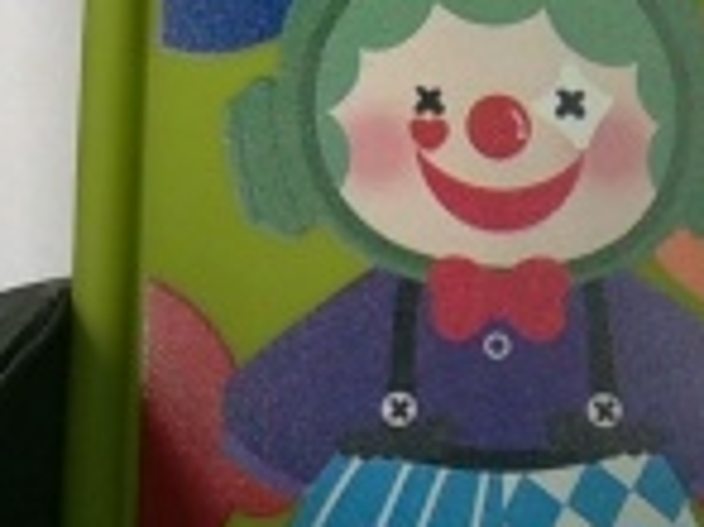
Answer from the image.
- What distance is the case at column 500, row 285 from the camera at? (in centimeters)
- 8.1 cm
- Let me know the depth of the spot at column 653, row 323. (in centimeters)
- 8.0 cm
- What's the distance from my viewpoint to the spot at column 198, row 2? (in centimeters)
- 8.6 cm
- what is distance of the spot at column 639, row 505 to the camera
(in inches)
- 3.1 in
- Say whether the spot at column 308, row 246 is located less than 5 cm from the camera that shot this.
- No
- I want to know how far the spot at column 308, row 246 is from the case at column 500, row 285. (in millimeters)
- 15 mm
